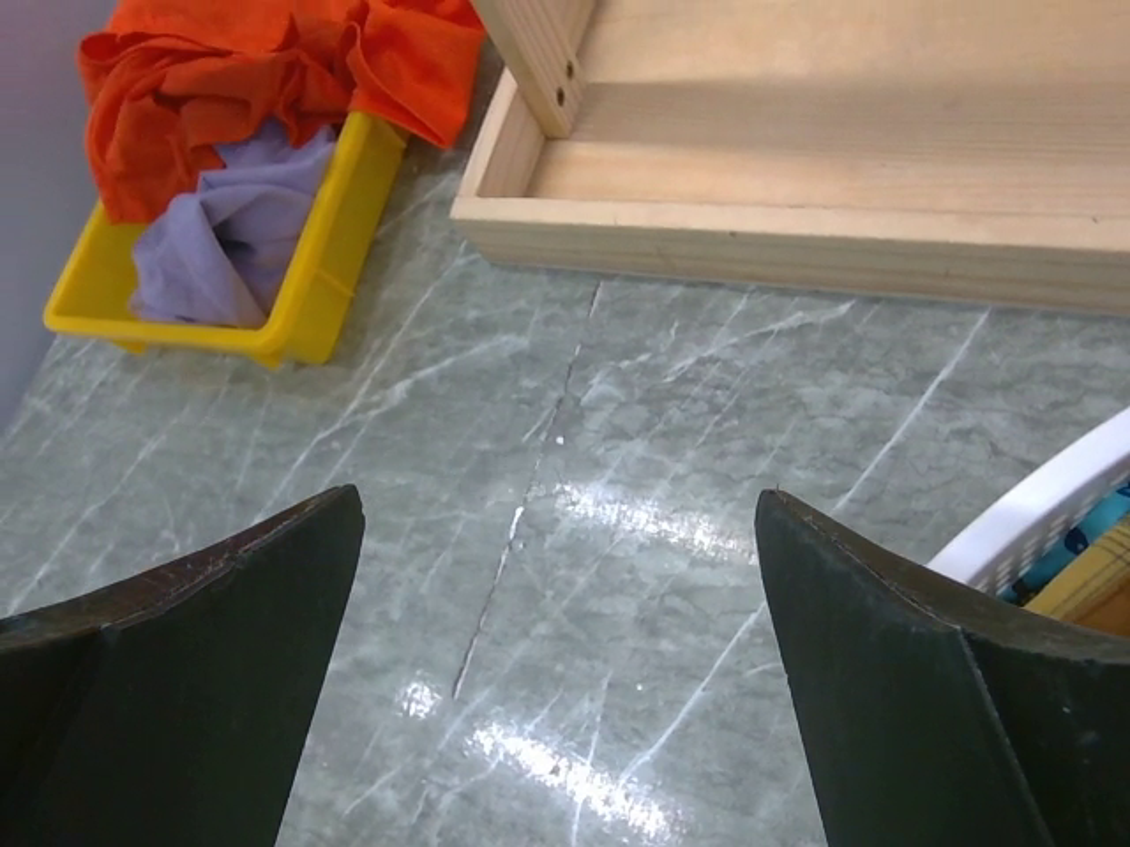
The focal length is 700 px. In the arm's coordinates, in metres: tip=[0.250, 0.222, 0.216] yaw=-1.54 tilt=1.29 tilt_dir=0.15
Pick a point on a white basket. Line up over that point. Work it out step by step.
White basket: pixel (1030, 519)
Spot straight below the gripper: (739, 615)
Error right in the image ≈ 0.111 m
Error up in the image ≈ 0.015 m
Image right, in the arm's axes = (cos(yaw), sin(yaw)) = (cos(-1.54), sin(-1.54)) = (0.031, -1.000)
Image up, in the arm's axes = (-sin(yaw), cos(yaw)) = (1.000, 0.031)
Move = error right × image right + error up × image up = 0.111 × (0.031, -1.000) + 0.015 × (1.000, 0.031) = (0.018, -0.111) m
New position = tip + move = (0.250, 0.222) + (0.018, -0.111) = (0.268, 0.111) m
Distance to move = √(0.018² + (-0.111)²) = 0.112 m
Lined up to begin with (within 0.02 m)? 0.112 ≥ 0.02, so no
